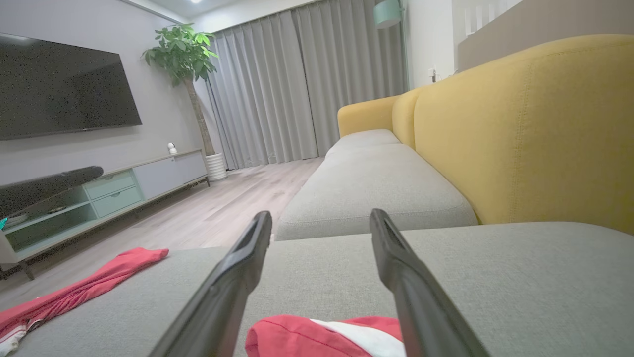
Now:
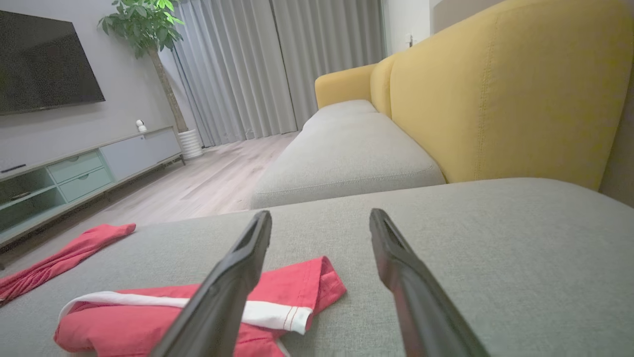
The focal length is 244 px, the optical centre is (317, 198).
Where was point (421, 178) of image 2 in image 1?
[452, 215]
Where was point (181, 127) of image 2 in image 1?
[208, 150]
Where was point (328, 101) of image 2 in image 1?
[350, 130]
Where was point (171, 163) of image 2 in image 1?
[196, 184]
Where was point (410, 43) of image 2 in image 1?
[433, 77]
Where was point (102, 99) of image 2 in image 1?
[139, 123]
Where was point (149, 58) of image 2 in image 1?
[184, 87]
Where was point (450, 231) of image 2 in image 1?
[495, 281]
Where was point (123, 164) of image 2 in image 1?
[153, 184]
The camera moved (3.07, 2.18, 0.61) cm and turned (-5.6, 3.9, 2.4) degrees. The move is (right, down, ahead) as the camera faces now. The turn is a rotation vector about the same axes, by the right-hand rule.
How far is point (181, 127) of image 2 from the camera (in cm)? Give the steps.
In image 1: (208, 150)
Lens distortion: small
Without the rotation = (208, 150) rotated by (5.6, -3.9, -2.4) degrees = (182, 128)
Disparity in x = 182 - 181 = 1 px, too small to triangulate
Depth ~ 333.4 cm
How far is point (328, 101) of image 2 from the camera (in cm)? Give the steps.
In image 1: (350, 130)
Lens distortion: small
Without the rotation = (350, 130) rotated by (5.6, -3.9, -2.4) degrees = (331, 103)
Disparity in x = 331 - 328 = 3 px, too small to triangulate
Depth ~ 283.0 cm
